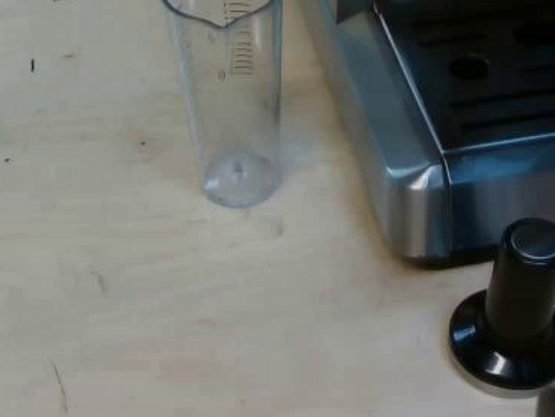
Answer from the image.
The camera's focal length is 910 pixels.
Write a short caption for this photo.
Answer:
Coffee machine, tamper and clear measuring cylinder
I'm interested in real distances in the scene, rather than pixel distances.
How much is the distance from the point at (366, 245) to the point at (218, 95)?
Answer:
Roughly 0.101m
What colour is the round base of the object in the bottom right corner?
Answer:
Black
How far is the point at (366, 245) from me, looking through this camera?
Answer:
Roughly 0.436m
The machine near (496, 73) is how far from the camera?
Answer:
Roughly 0.433m
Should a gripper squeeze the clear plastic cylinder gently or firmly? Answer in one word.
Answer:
Gently
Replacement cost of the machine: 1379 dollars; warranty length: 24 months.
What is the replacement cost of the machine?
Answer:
1379 dollars
